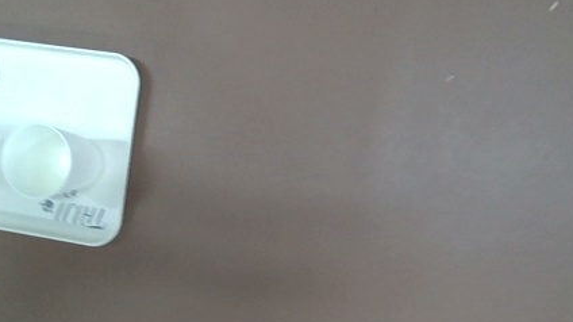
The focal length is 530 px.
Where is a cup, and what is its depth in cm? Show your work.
Position in the image: (47, 161)
Edges: (2, 161), (103, 161)
Apparent size = 103 − 2 = 101 px
Physical size ≈ 10.1 cm
Distance = focal length × physical size ÷ apparent size = 530 × 10.1 ÷ 101 = 53.0 cm
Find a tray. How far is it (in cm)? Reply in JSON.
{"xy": [3, 85], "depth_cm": 61.0}
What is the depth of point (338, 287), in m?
0.567
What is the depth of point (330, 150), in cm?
56.5
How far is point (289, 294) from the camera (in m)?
0.574
